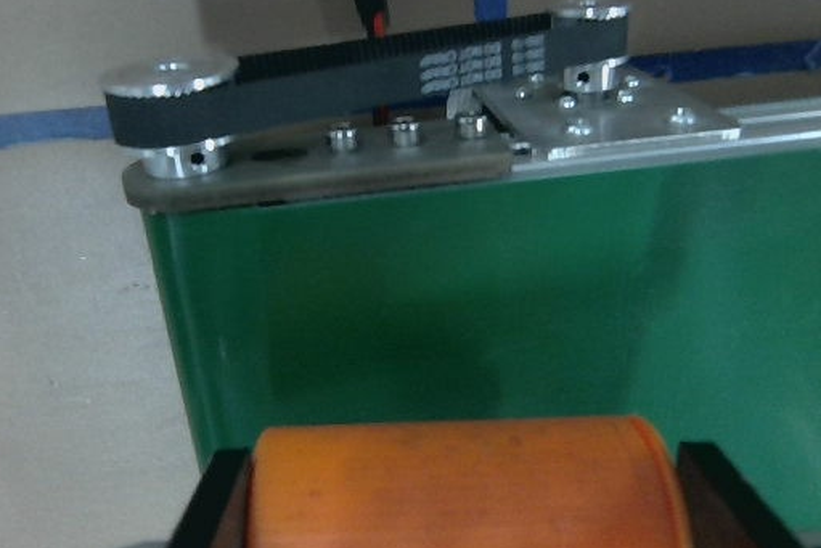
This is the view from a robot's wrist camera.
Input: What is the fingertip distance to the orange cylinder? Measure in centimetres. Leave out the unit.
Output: 2.9
